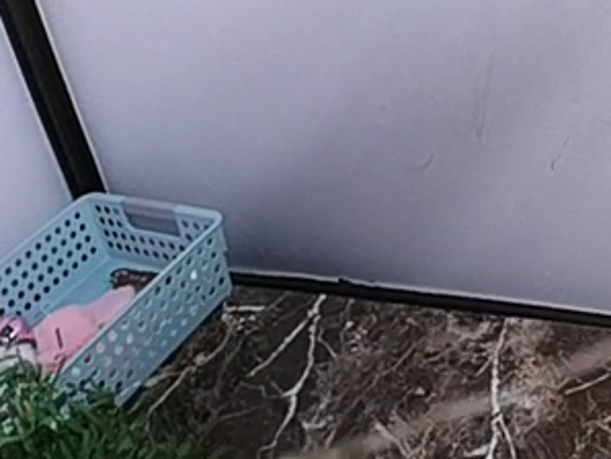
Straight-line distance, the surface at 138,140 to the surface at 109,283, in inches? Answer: 6.3
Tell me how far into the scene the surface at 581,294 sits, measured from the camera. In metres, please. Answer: 0.633
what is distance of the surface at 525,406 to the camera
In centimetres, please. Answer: 49.6
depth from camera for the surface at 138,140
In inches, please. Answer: 29.7
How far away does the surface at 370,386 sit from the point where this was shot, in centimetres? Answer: 54.7
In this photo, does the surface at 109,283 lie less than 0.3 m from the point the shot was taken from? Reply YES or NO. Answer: NO
